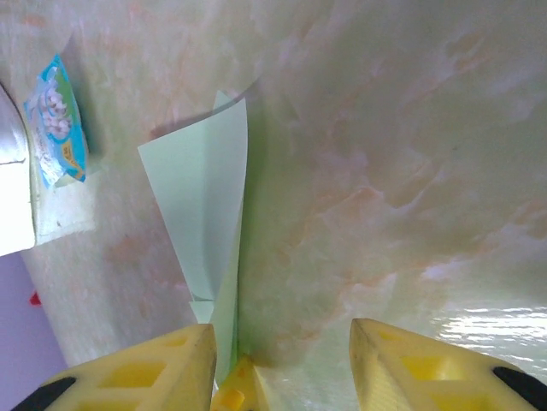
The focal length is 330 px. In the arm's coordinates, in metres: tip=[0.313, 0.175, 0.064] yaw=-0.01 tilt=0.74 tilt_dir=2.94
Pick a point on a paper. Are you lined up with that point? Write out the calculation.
Paper: at (201, 197)
Where the gripper would land if it went straight down: (369, 268)
Error right in the image ≈ -0.101 m
Error up in the image ≈ 0.012 m
Image right, in the arm's axes = (cos(yaw), sin(yaw)) = (cos(-0.01), sin(-0.01)) = (1.000, -0.010)
Image up, in the arm's axes = (-sin(yaw), cos(yaw)) = (0.010, 1.000)
Move = error right × image right + error up × image up = -0.101 × (1.000, -0.010) + 0.012 × (0.010, 1.000) = (-0.101, 0.013) m
Goal = tip + move = (0.313, 0.175) + (-0.101, 0.013) = (0.212, 0.188) m
Length of the move = √((-0.101)² + 0.013²) = 0.102 m
Lined up (within 0.02 m)? 0.102 ≥ 0.02, so no
